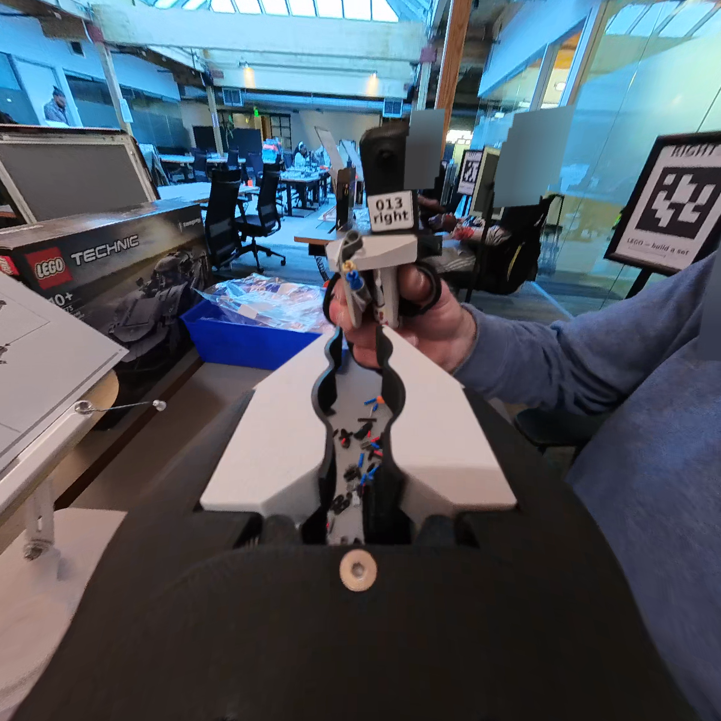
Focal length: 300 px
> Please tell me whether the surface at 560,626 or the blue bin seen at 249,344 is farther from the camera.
blue bin seen at 249,344
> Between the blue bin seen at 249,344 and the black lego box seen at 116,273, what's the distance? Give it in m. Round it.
0.21
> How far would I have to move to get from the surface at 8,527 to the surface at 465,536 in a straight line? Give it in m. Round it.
0.50
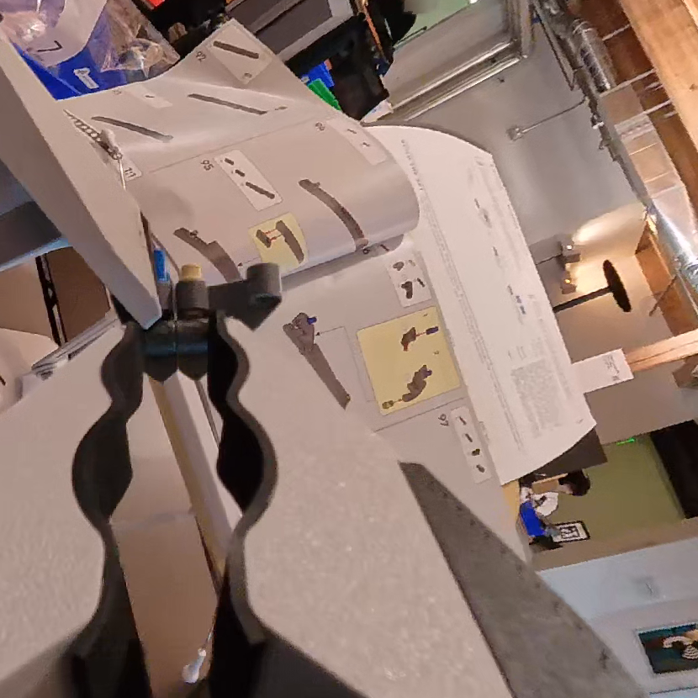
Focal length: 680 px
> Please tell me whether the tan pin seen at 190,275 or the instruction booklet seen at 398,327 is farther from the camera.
instruction booklet
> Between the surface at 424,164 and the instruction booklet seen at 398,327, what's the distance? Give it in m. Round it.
0.16
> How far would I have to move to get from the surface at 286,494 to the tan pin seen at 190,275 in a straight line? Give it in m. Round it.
0.09
